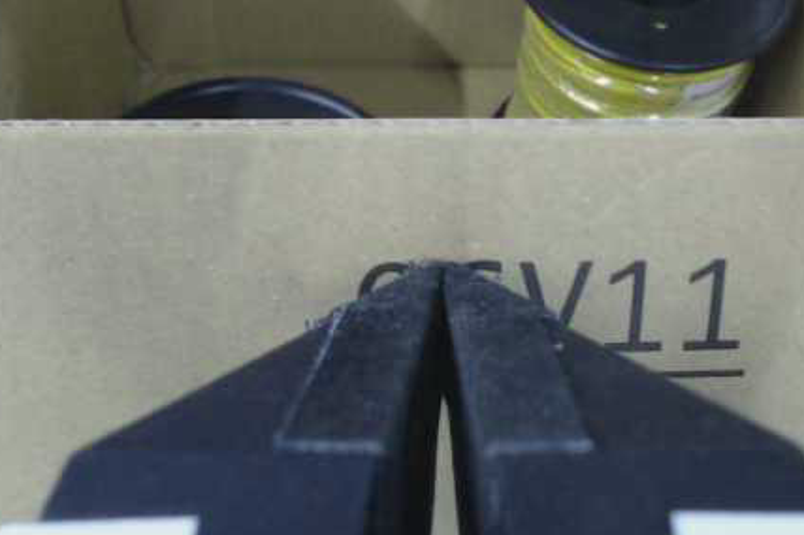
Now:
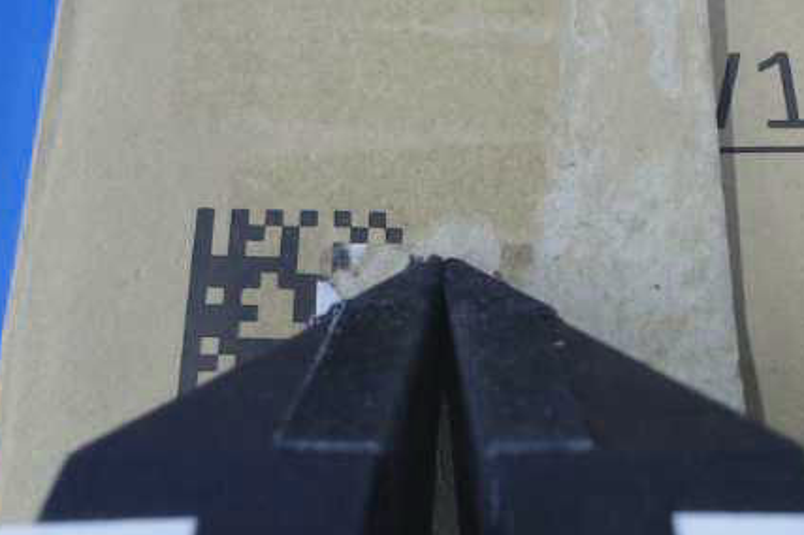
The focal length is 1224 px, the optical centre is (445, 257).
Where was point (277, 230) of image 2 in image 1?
hidden
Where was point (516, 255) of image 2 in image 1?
hidden
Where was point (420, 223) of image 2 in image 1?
hidden
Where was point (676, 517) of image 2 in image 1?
on the gripper
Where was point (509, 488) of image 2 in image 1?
on the gripper
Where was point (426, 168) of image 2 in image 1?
hidden
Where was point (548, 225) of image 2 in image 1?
hidden
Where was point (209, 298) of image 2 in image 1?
out of view
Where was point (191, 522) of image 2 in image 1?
on the gripper
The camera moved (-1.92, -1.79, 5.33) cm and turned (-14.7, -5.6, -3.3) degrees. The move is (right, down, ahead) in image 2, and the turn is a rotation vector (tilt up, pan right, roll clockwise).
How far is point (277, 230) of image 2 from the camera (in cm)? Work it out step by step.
In image 1: hidden, so can't triangulate
Estimated depth ≈ 19.0 cm
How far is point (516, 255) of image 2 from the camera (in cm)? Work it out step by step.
In image 1: hidden, so can't triangulate
Estimated depth ≈ 18.9 cm
